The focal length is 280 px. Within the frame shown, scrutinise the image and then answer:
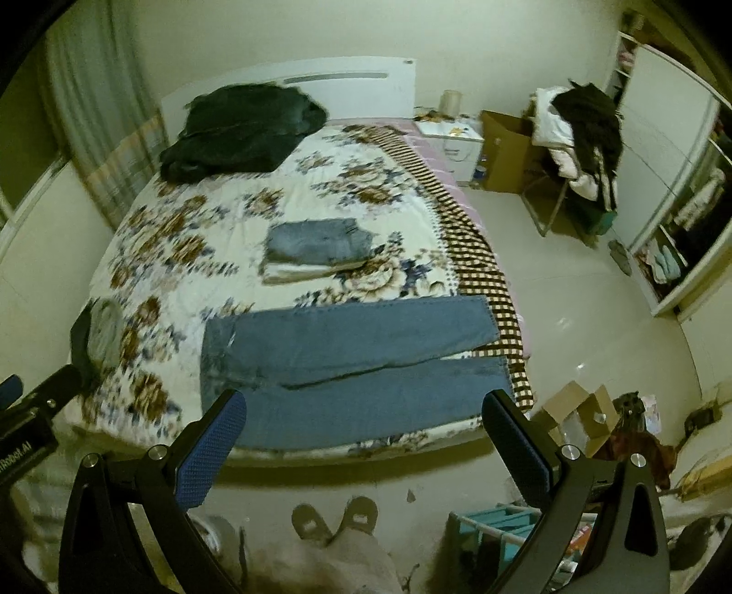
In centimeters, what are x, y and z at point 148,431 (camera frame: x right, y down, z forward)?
(-89.8, 49.0, 82.5)

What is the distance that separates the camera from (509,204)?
2.59 meters

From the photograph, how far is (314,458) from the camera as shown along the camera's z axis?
2.970ft

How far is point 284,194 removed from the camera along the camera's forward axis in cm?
150.2

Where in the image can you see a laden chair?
(581, 137)

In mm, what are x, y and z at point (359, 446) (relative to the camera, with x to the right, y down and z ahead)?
(-19, 474, 915)

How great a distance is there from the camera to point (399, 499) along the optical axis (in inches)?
52.73

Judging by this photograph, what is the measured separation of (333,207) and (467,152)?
1711mm

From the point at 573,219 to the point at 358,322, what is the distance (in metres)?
3.04

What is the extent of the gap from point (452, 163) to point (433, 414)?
237.8 cm

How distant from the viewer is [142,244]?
1279 mm

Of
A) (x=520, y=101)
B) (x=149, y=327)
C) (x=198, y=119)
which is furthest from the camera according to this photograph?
(x=520, y=101)

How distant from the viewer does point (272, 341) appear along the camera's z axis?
41.53 inches

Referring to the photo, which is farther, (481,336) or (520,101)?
(520,101)

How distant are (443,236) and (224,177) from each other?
4.928 ft

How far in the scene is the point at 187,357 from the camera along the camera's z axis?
1.00 metres

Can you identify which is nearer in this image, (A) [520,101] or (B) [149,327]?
(B) [149,327]

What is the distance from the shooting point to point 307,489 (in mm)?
1334
